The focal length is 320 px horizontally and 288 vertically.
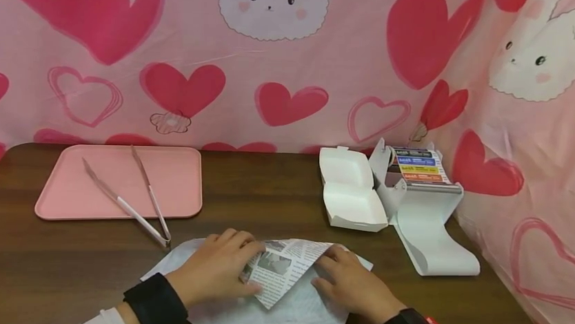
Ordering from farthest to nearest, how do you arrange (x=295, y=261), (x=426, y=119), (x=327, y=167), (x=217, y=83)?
1. (x=426, y=119)
2. (x=327, y=167)
3. (x=217, y=83)
4. (x=295, y=261)

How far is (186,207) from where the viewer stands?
0.62 metres

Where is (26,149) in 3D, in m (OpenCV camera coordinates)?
(-0.597, -0.031, 0.670)

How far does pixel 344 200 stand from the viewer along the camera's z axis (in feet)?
2.35

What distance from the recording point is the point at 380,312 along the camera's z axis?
1.534 ft

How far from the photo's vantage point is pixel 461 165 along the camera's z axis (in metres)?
0.75

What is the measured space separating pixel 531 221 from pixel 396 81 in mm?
348

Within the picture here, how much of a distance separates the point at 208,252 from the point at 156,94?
1.142ft

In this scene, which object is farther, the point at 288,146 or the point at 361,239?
the point at 288,146

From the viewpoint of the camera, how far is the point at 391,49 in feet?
2.04

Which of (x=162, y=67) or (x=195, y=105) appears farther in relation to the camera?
(x=195, y=105)

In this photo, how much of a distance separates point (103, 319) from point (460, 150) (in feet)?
2.40

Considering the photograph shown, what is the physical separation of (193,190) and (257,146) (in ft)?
0.75

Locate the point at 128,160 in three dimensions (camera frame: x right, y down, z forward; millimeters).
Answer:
(-343, -3, 662)

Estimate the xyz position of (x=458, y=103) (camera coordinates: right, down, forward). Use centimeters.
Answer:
(38.5, -15.1, 78.5)

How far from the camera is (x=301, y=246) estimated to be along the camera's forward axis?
57.6 cm

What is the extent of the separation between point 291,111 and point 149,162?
1.101ft

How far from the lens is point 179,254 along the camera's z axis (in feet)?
1.81

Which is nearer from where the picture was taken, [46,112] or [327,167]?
[46,112]

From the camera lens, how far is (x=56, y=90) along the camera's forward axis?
1.877ft

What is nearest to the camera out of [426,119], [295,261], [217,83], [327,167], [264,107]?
[295,261]

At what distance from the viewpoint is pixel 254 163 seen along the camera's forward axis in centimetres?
81.8

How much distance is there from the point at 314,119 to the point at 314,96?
0.242 ft
